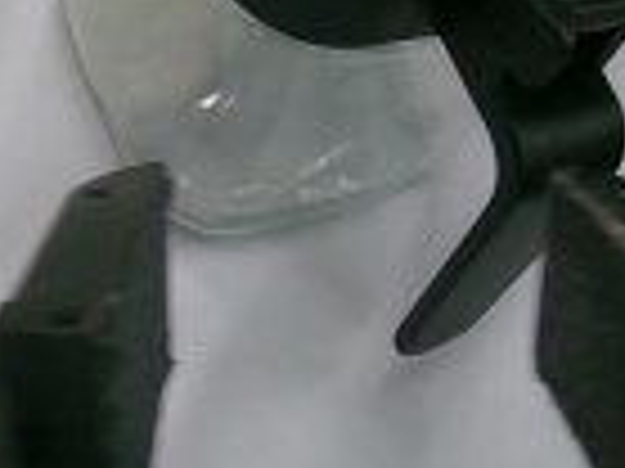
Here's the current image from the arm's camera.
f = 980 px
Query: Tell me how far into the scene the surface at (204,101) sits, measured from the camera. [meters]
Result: The surface at (204,101) sits about 0.199 meters away.
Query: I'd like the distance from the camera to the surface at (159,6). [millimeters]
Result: Approximately 205 millimeters.
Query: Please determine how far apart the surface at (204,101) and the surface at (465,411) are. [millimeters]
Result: About 80 millimeters apart.
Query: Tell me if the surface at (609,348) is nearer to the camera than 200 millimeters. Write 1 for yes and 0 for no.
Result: 1
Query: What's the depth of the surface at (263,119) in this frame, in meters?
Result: It's about 0.201 meters away.
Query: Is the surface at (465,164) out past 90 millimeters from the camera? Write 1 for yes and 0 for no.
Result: 1
